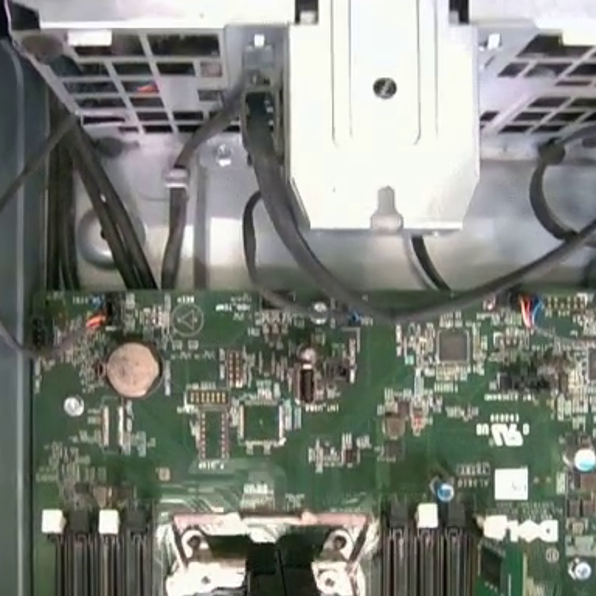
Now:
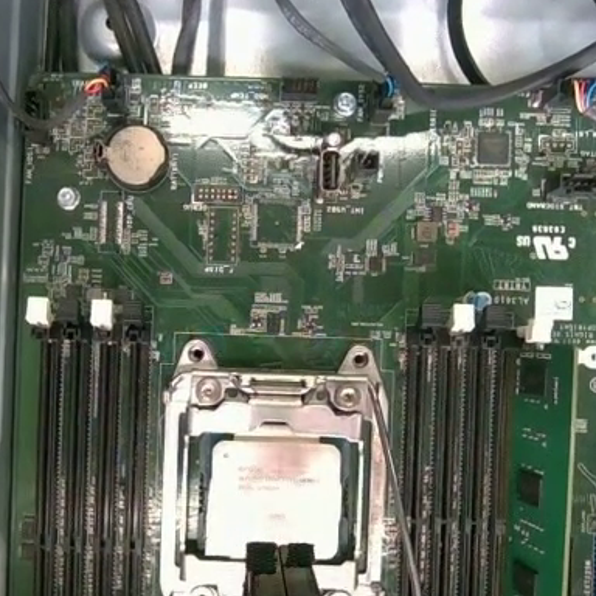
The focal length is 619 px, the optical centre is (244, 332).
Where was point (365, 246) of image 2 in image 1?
[341, 439]
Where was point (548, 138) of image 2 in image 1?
[502, 336]
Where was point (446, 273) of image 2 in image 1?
[413, 463]
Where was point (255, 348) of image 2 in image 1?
[246, 536]
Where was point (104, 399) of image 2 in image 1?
[113, 587]
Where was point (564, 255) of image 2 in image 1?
[519, 440]
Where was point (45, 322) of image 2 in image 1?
[58, 529]
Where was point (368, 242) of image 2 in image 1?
[343, 436]
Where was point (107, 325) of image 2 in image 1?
[114, 532]
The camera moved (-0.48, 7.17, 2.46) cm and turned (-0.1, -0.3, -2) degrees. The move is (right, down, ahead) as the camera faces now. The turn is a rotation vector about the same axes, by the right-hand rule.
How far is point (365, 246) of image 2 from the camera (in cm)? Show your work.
Same point in image 1: (341, 439)
Lens distortion: small
Without the rotation = (341, 439) rotated by (0.1, 0.3, 2) degrees = (341, 441)
Disparity in y = 441 − 246 = 195 px
Pixels from centre = 441 − 332 = 109 px
Depth = (focal length × move down − pixels from centre × move ahead) ÷ disparity = (619 × 7.17 − 109 × 2.46) ÷ 195 = (4438.23 − 268.14) ÷ 195 = 4170.09 ÷ 195 = 21.4 cm
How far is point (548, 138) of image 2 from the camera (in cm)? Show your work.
Same point in image 1: (502, 336)
Lens distortion: small
Without the rotation = (502, 336) rotated by (0.1, 0.3, 2) degrees = (506, 344)
Disparity in y = 344 − 138 = 206 px
Pixels from centre = 344 − 332 = 12 px
Depth = (focal length × move down − pixels from centre × move ahead) ÷ disparity = (619 × 7.17 − 12 × 2.46) ÷ 206 = (4438.23 − 29.52) ÷ 206 = 4408.71 ÷ 206 = 21.4 cm
